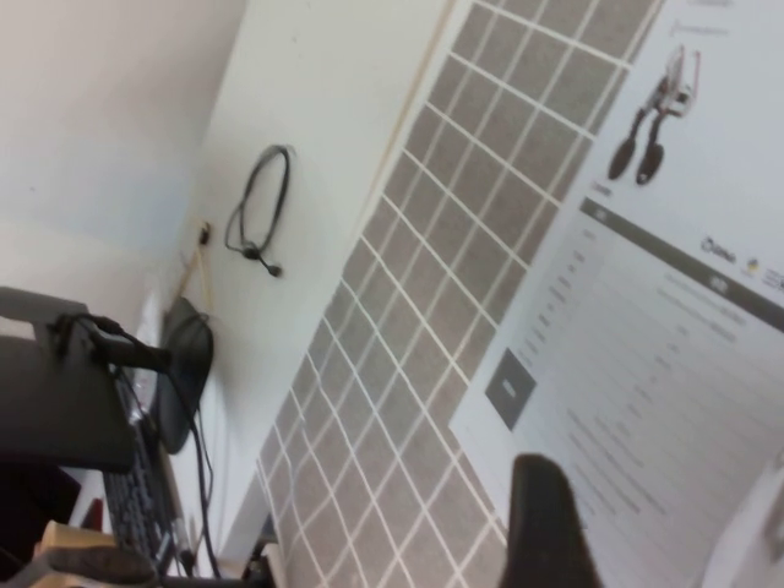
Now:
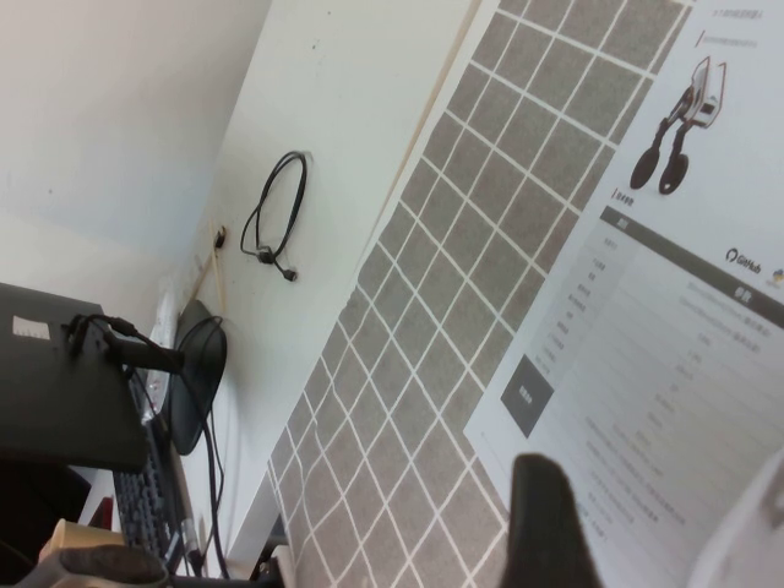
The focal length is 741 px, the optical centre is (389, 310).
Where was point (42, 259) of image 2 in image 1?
[26, 259]
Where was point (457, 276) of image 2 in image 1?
[440, 269]
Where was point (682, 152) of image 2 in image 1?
[658, 142]
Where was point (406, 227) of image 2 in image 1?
[389, 221]
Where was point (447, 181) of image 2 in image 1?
[429, 175]
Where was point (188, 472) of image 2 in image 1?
[177, 471]
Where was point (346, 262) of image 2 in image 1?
[329, 258]
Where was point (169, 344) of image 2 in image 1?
[156, 343]
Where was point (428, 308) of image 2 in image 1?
[412, 302]
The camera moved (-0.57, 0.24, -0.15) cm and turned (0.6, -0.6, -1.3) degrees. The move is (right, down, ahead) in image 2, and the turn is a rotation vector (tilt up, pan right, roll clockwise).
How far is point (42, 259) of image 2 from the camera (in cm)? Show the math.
Match in image 1: (26, 259)
Lens distortion: small
Without the rotation = (26, 259) rotated by (-0.6, 0.6, 1.3) degrees = (37, 259)
Parallax in x = 37 - 42 = -5 px, too small to triangulate
Estimated depth ≈ 125.6 cm
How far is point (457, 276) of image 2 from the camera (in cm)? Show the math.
Match in image 1: (440, 269)
Lens distortion: small
Without the rotation = (440, 269) rotated by (-0.6, 0.6, 1.3) degrees = (449, 278)
Parallax in x = 449 - 457 = -8 px, too small to triangulate
Estimated depth ≈ 50.0 cm
